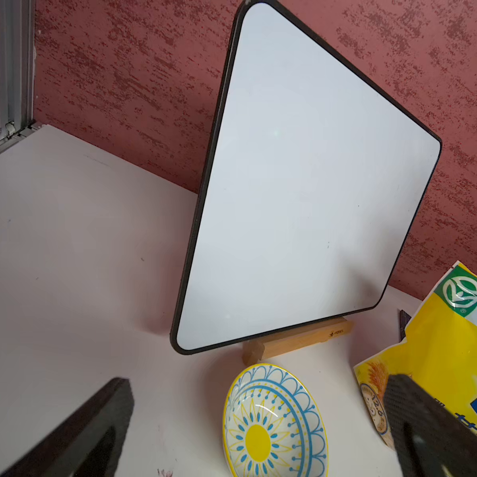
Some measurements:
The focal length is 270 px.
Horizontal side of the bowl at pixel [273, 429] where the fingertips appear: left
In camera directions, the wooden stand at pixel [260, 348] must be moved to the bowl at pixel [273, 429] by 16 mm to the right, 83 mm down and 12 mm back.
